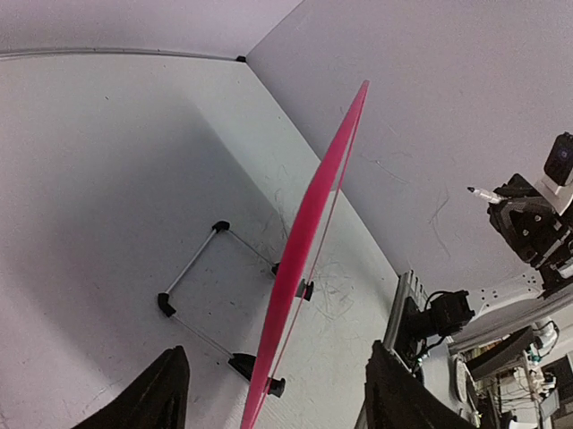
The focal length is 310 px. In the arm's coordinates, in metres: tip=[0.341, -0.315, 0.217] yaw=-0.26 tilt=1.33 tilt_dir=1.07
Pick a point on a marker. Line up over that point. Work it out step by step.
Marker: at (490, 197)
Spot straight below the gripper: (113, 395)
Error right in the image ~ 0.177 m
Error up in the image ~ 0.142 m
Image right, in the arm's axes = (cos(yaw), sin(yaw)) = (cos(-0.26), sin(-0.26)) = (0.966, -0.257)
Image up, in the arm's axes = (-sin(yaw), cos(yaw)) = (0.257, 0.966)
Move = error right * image right + error up * image up = 0.177 * (0.966, -0.257) + 0.142 * (0.257, 0.966) = (0.207, 0.092) m
Goal = tip + move = (0.341, -0.315) + (0.207, 0.092) = (0.548, -0.223) m
Length of the move = sqrt(0.207**2 + 0.092**2) = 0.227 m
Already lined up (within 0.02 m)? 0.227 >= 0.02, so no
